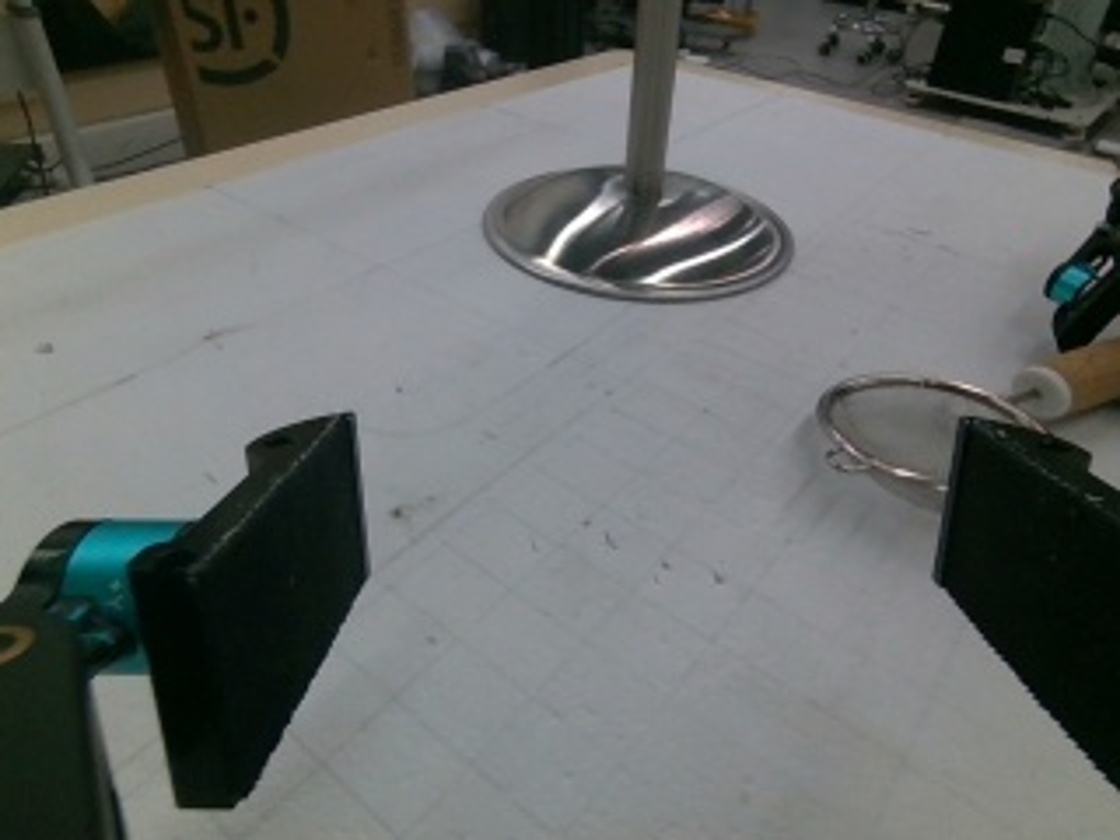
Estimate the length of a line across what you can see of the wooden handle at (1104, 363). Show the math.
Real size: about 2.0 cm
Edge pixels: (1098, 345), (1116, 398)
Size in the image = sqrt((1116 - 1098)^2 + (398 - 345)^2) = 56 px
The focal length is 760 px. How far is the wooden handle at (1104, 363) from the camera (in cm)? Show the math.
Depth = focal length * real size / size in the image = 760 * 2.0 / 56 = 27.1 cm
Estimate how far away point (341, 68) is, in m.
1.71
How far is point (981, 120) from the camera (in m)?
2.79
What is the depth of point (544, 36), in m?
3.00
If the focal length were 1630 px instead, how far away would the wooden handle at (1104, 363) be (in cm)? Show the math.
Depth = focal length * real size / size in the image = 1630 * 2.0 / 56 = 58.2 cm
